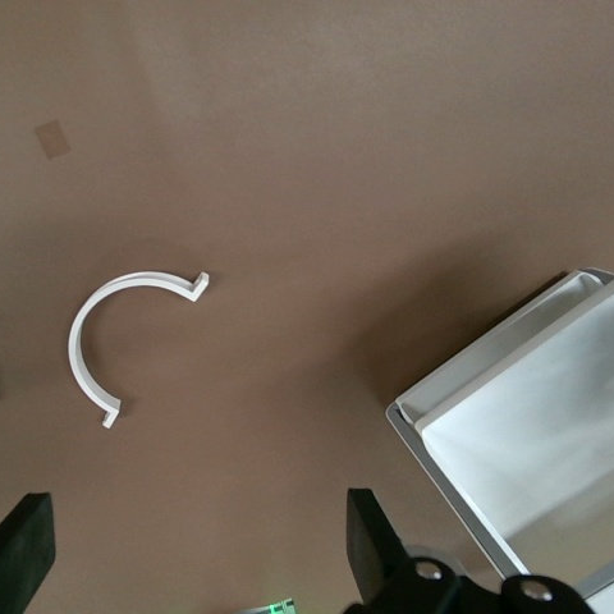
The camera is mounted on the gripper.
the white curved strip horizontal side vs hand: Left
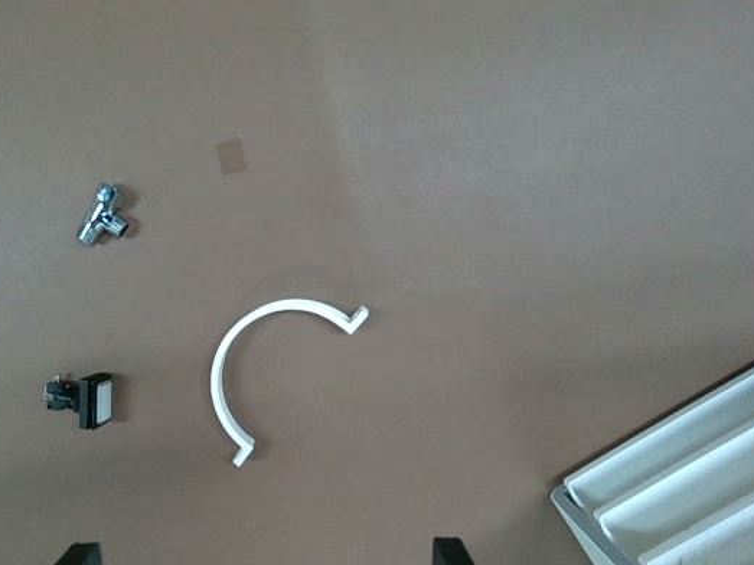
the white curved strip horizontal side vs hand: Right
